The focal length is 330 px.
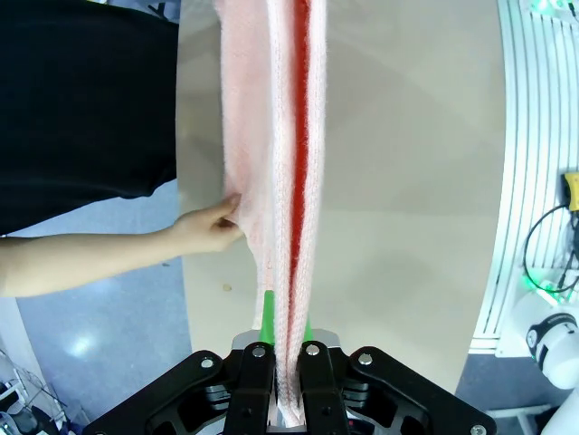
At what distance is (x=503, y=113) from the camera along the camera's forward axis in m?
0.446

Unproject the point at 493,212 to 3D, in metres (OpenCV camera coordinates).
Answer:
(0.350, -0.018, 0.487)

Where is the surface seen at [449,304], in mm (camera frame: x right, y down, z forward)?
(295, 150, 542)

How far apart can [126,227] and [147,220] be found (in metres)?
0.179

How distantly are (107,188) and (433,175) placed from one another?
569mm

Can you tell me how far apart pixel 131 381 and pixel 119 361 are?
182 millimetres

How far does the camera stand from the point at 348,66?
49.6cm

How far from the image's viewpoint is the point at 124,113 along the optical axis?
498 mm

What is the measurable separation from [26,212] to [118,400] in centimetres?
258.0

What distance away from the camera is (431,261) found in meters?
0.534

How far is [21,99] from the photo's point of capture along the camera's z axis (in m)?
0.306

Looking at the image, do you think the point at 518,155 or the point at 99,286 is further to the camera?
the point at 99,286

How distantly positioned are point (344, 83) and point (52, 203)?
1.694 ft

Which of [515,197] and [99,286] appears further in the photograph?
[99,286]

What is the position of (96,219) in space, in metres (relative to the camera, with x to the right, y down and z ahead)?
(-1.210, -0.019, 1.831)

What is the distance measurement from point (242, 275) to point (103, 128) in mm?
371

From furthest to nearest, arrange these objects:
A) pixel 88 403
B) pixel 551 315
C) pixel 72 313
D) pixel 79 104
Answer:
pixel 88 403 > pixel 72 313 > pixel 551 315 > pixel 79 104

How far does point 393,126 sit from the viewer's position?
50.1 centimetres

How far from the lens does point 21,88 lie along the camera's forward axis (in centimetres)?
30.0

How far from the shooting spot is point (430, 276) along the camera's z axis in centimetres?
54.0

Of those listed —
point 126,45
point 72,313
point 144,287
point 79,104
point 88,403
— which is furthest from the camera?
point 88,403

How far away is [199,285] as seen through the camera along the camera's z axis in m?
0.662
